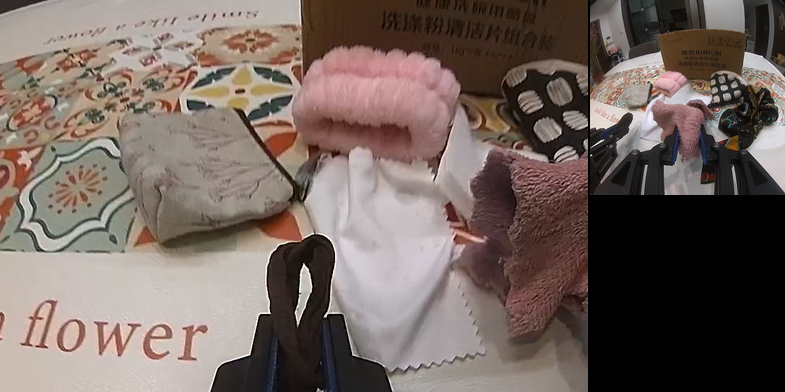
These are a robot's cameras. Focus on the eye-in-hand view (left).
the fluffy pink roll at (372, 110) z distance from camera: 20.8 cm
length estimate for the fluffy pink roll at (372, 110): 8.6 cm
